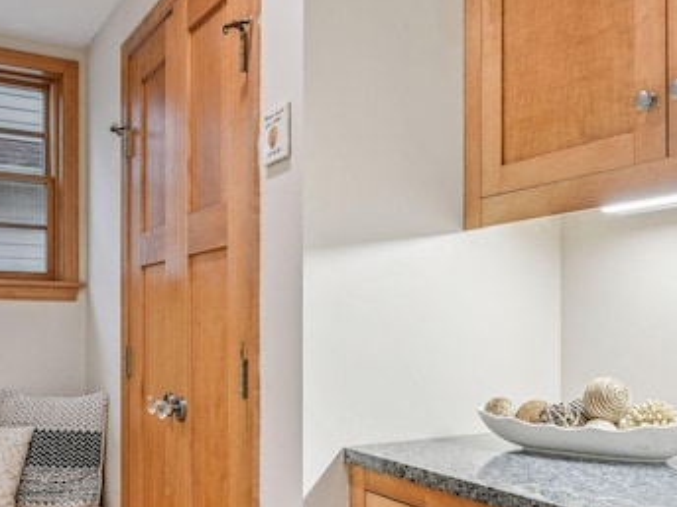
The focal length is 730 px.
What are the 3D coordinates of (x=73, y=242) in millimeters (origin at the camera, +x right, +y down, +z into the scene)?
(-1158, -47, 3113)

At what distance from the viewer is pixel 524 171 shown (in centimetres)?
150

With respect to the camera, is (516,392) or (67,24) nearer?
(516,392)

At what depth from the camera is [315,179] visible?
146 centimetres

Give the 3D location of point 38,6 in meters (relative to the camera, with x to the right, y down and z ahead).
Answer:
(-1.14, -0.93, 2.76)

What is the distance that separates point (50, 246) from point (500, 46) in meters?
2.27

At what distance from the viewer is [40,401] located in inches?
111

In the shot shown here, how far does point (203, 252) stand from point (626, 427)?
1.12 meters

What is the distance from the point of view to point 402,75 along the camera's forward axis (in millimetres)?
1565

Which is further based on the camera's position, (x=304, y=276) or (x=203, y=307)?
(x=203, y=307)

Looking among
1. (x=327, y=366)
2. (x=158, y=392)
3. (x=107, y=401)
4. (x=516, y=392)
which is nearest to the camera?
(x=327, y=366)

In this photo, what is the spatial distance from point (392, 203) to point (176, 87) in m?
0.94

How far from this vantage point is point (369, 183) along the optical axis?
1.51 metres

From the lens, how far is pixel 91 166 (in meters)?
3.09

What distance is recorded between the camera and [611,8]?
1.35 m

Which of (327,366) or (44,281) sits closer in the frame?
(327,366)

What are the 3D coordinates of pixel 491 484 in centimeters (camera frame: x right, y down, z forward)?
(23, 35, 110)

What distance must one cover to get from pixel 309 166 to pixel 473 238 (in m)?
0.43

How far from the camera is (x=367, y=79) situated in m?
1.53

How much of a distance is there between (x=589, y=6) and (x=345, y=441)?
923 mm

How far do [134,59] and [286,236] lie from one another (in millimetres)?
1375

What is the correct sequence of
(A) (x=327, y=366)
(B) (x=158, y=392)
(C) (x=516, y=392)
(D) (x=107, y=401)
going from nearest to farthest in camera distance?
(A) (x=327, y=366) < (C) (x=516, y=392) < (B) (x=158, y=392) < (D) (x=107, y=401)

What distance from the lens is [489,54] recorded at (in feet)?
5.22
